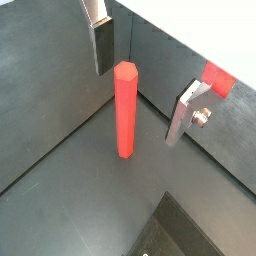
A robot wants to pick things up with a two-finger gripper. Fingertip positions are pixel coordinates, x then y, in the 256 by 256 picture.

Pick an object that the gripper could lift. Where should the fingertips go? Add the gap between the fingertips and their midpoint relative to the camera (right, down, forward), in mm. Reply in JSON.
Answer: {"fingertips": [[107, 93], [143, 93]], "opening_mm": 53, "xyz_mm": [1, -39, 229]}

